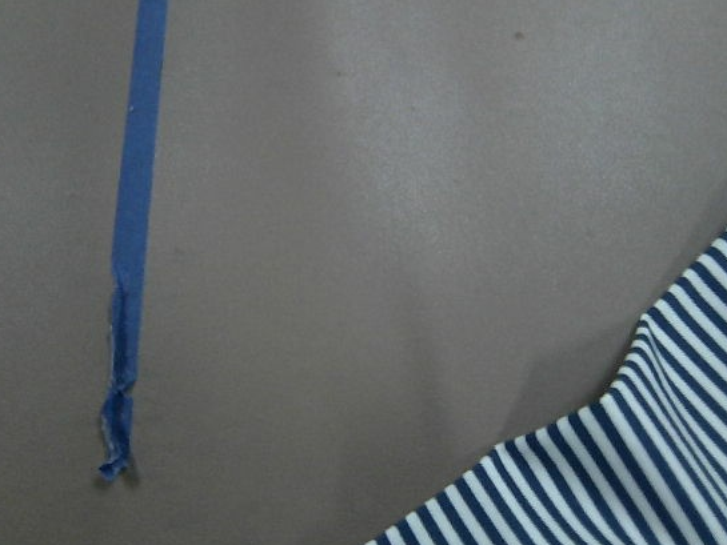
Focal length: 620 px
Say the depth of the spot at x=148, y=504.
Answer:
16.1 centimetres
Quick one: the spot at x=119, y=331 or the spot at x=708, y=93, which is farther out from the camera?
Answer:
The spot at x=708, y=93
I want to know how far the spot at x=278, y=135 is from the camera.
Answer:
19.4 centimetres
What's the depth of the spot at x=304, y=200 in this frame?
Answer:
18.8 centimetres
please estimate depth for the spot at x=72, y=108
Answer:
19.4 centimetres
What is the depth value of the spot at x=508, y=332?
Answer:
17.9 centimetres
